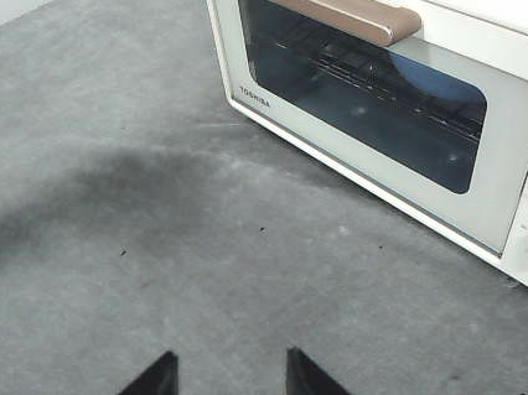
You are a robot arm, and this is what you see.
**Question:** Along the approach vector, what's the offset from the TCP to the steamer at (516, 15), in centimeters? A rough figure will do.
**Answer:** 19 cm

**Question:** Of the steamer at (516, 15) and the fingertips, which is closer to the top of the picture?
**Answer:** the steamer at (516, 15)

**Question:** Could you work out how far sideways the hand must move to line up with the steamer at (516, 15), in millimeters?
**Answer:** right by 139 mm

